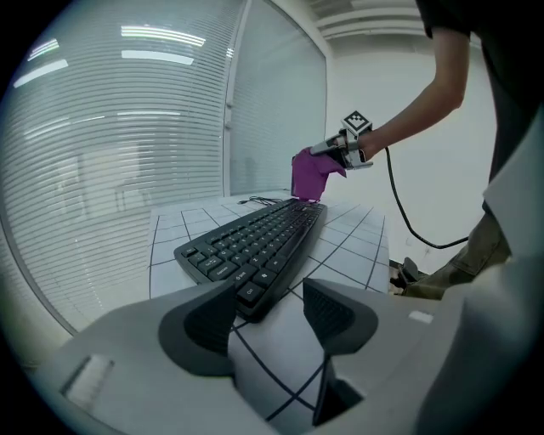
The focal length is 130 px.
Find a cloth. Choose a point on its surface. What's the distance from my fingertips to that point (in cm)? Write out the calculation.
Where the fingertips would meet: at (281, 276), depth ≈ 11.0 cm
Cloth: at (310, 170), depth ≈ 38.9 cm
Ahead = object depth − fingertip depth = 38.9 − 11.0 = 27.9 cm
Right of the fingertips ≈ 11.6 cm
Down from the fingertips ≈ -20.5 cm
Total distance = √(ahead² + right² + down²) = √(27.9² + 11.6² + (-20.5)²) = 36.5 cm
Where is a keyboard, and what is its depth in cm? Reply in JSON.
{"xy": [261, 250], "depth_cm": 16.7}
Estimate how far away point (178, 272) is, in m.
0.14
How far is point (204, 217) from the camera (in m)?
0.32
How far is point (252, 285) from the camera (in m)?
0.11
